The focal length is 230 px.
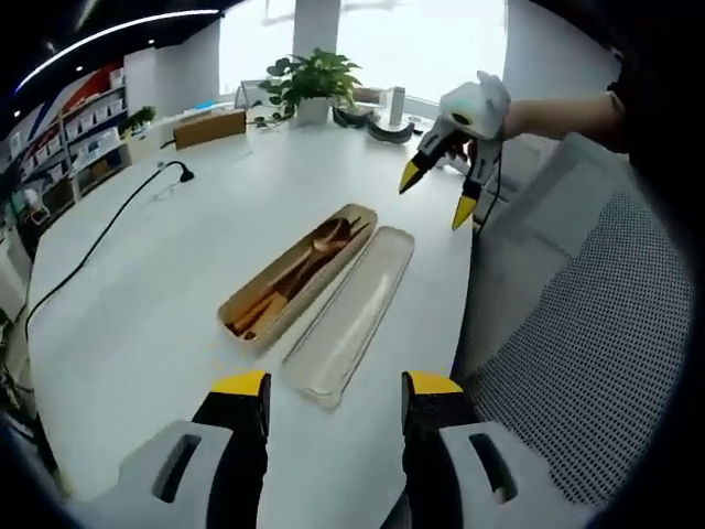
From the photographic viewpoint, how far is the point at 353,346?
199mm

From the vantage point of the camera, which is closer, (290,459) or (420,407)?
(420,407)

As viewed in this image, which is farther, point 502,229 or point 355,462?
point 502,229

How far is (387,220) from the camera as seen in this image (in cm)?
34.7

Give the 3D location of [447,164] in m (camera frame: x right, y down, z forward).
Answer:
(0.299, -0.293, 0.577)

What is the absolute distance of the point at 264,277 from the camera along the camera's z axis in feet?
0.743

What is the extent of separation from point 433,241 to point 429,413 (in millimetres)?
284

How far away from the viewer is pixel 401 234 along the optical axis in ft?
1.060

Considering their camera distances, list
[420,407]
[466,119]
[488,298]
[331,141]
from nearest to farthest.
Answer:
[420,407] < [466,119] < [488,298] < [331,141]

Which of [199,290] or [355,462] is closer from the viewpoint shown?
[355,462]

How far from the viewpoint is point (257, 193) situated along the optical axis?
1.264ft

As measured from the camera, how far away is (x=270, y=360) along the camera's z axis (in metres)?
0.182

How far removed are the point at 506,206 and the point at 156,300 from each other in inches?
20.36

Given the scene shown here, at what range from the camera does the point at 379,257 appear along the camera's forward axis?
0.937 feet

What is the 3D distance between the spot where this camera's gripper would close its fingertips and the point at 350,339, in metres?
0.082

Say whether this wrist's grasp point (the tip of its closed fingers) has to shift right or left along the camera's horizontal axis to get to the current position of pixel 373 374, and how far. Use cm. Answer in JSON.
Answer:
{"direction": "right", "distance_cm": 2.8}

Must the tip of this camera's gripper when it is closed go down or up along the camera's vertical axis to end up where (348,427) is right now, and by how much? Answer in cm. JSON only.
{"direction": "down", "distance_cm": 7.2}

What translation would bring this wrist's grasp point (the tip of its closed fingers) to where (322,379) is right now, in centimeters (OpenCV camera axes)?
(-1.5, 4.2, 5.0)

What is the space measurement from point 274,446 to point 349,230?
0.801ft

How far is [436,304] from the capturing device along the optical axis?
9.42 inches

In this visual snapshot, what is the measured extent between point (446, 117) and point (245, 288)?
29.8cm

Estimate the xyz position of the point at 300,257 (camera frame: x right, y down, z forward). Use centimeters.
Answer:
(-4.9, -1.1, 25.9)

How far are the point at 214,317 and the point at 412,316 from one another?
0.661 ft

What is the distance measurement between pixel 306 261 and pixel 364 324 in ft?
0.303

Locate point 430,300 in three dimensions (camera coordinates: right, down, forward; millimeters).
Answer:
(95, 37, 243)

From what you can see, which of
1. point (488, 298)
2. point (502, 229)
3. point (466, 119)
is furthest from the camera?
point (502, 229)

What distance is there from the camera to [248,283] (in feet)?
0.691
